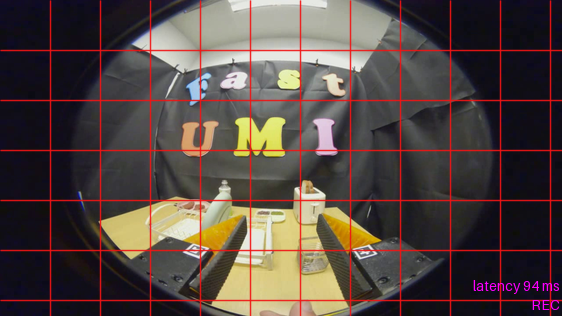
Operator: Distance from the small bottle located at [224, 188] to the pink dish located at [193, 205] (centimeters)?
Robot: About 29.6 centimeters apart.
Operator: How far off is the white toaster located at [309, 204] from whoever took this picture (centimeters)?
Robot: The camera is 61.0 centimeters from the white toaster located at [309, 204].
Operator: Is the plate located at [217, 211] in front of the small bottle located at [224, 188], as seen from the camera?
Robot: Yes.
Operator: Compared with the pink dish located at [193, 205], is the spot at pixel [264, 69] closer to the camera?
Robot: No.
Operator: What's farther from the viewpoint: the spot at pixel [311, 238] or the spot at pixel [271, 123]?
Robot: It's the spot at pixel [271, 123].
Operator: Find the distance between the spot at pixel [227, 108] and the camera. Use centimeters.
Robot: I'd estimate 95.9 centimeters.
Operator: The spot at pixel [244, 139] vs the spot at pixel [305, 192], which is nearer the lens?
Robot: The spot at pixel [305, 192], it seems.
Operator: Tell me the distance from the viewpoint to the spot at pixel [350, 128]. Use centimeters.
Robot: Its depth is about 100.9 centimeters.
